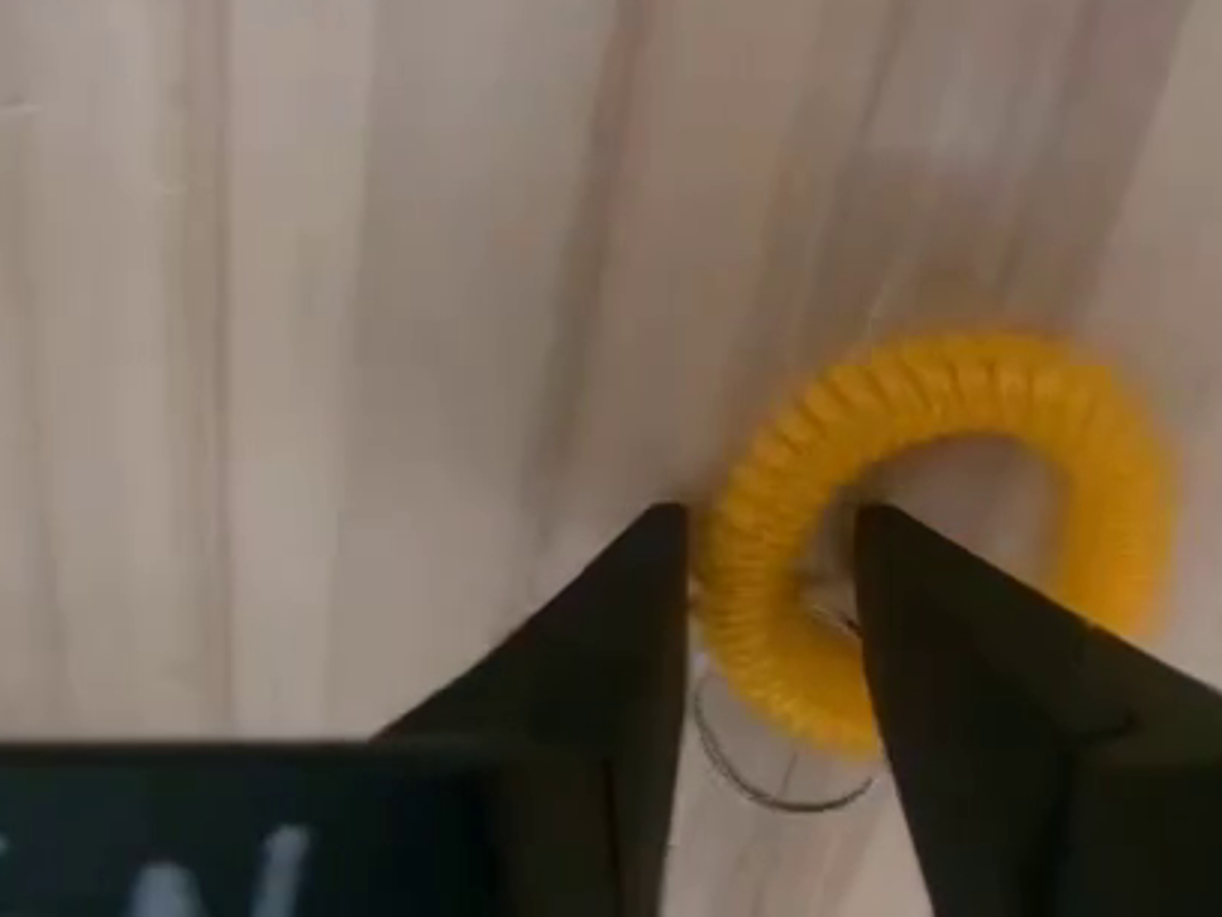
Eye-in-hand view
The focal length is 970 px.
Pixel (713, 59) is 0.0 cm above the work surface.
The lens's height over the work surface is 9.0 cm.
